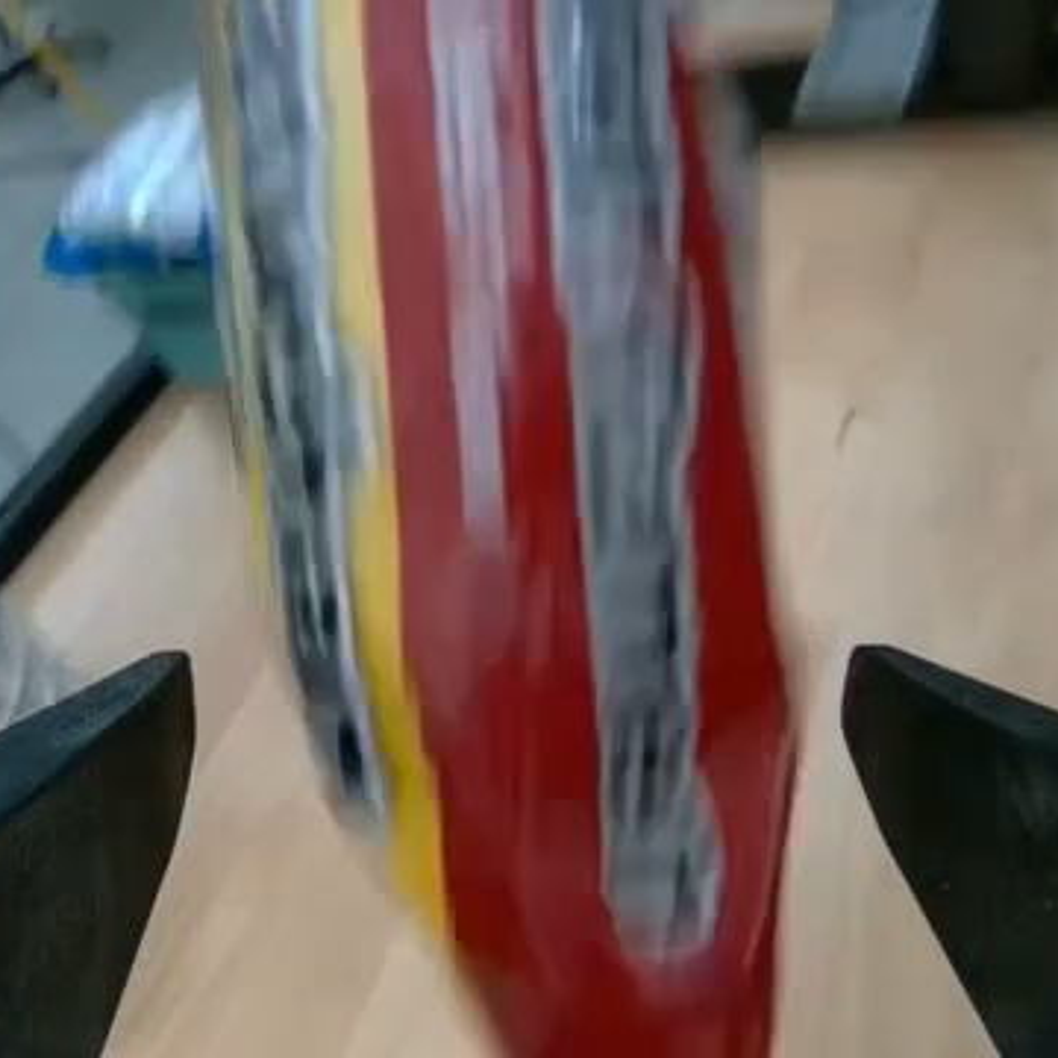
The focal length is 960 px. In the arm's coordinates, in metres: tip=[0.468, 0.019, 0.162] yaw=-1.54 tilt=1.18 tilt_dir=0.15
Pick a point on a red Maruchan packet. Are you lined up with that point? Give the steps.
Red Maruchan packet: pixel (474, 166)
Going straight down, the gripper lands at: (527, 704)
Gap right in the picture ≈ 0.011 m, ignoring height (the point only appears left of the landing spot because of the viewpoint)
Gap up in the picture ≈ -0.004 m
Picture right, in the arm's axes = (cos(yaw), sin(yaw)) = (cos(-1.54), sin(-1.54)) = (0.031, -1.000)
Picture up, in the arm's axes = (-sin(yaw), cos(yaw)) = (1.000, 0.031)
Move = gap right × picture right + gap up × picture up = 0.011 × (0.031, -1.000) + (-0.004) × (1.000, 0.031) = (-0.004, -0.011) m
Target = tip + move = (0.468, 0.019) + (-0.004, -0.011) = (0.464, 0.008) m
Distance to move = √((-0.004)² + (-0.011)²) = 0.012 m
Lined up (within 0.02 m)? 0.012 < 0.02, so yes
